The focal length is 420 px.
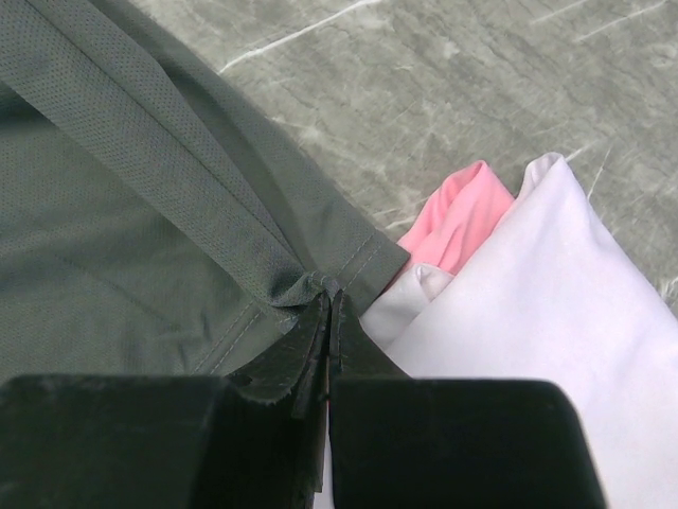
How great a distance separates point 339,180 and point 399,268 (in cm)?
4.9

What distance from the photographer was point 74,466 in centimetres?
3.0

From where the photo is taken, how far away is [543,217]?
0.174 meters

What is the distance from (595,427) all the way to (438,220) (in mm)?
118

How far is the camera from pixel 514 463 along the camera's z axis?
0.030m

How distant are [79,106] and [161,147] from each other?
0.030 meters

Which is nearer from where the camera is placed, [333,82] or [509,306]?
[509,306]

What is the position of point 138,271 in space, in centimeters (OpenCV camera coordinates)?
(-8.9, 0.8, 17.7)

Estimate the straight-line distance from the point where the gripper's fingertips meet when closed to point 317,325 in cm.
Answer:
3.8

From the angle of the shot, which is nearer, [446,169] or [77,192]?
[77,192]

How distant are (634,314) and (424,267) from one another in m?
0.109

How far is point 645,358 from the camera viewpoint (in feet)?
0.649

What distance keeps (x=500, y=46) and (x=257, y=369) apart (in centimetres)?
19.9

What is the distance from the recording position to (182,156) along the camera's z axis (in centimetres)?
15.3

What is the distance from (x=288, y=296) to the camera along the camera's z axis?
0.161 meters

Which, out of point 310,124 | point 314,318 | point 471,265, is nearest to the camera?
point 314,318

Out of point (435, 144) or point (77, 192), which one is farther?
point (435, 144)

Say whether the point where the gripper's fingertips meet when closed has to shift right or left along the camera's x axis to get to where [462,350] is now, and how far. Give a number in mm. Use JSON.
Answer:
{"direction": "right", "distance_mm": 49}

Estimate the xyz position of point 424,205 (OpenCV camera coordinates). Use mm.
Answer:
(37, -23, 200)

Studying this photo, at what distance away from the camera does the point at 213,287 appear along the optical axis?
18.3cm

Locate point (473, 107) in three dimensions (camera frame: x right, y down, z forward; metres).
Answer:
(0.062, -0.071, 0.203)

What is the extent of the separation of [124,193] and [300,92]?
0.285 feet

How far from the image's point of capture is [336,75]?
18.9 cm

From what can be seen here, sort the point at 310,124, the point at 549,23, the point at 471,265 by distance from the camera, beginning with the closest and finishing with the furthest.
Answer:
the point at 471,265 → the point at 310,124 → the point at 549,23

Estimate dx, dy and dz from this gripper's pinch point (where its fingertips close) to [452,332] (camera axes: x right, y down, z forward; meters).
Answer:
(0.045, 0.011, 0.007)

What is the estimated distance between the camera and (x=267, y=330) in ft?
0.615

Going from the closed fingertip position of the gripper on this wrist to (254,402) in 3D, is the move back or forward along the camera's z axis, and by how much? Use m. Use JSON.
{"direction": "back", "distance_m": 0.107}
